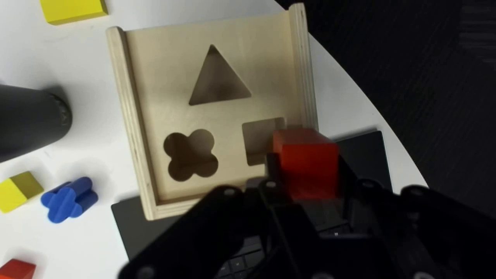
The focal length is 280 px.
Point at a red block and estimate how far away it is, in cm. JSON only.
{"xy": [308, 164], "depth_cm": 14.5}
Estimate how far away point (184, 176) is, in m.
0.22
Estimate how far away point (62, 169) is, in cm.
33.3
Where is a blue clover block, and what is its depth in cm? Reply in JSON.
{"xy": [68, 202], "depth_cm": 30.0}
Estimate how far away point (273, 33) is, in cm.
21.3
